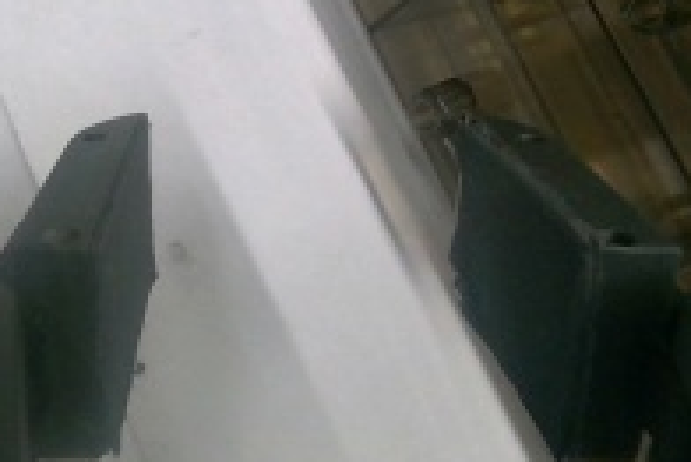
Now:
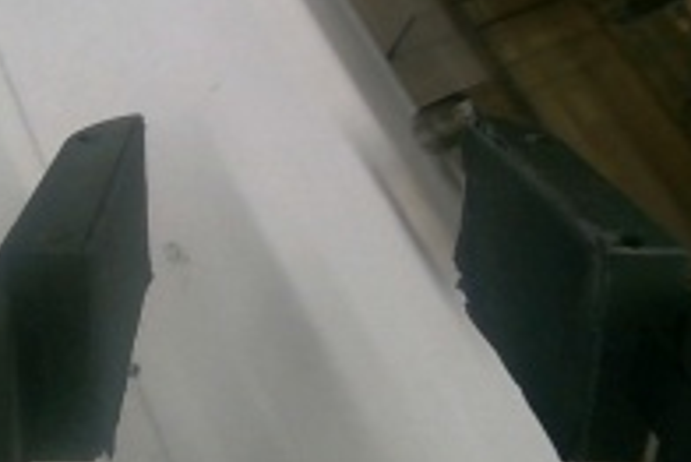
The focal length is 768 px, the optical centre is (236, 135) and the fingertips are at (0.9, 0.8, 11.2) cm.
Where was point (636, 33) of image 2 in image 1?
[663, 46]
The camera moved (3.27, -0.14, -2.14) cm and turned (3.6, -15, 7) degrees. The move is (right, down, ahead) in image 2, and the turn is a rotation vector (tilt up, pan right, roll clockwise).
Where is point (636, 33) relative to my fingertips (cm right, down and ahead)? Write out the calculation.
In image 1: (663, 46)
Lens distortion: small
With the camera's turn undone = (663, 46) rotated by (-3.6, 15, -7) degrees = (958, 6)
Parallax in x = 958 - 636 = 322 px
Pixels from centre = 958 - 236 = 722 px
Depth = (focal length * move right - pixels from centre * move ahead) / parallax = (768 * 3.27 - 722 * (-2.14)) / 322 = (2511.36 - (-1545.08)) / 322 = 4056.44 / 322 = 12.6 cm
Right of the camera = (x - centre x) * depth / focal length = (636 - 236) * 12.6 / 768 = 6.6 cm
Down from the camera = (y - centre y) * depth / focal length = (33 - 135) * 12.6 / 768 = -1.7 cm
From the fingertips = (right, down, depth) - fingertips = (6.6, -1.7, 12.6) - (0.9, 0.8, 11.2) = (5.7, -2.5, 1.4) cm
Is that point where the fingertips would close? no
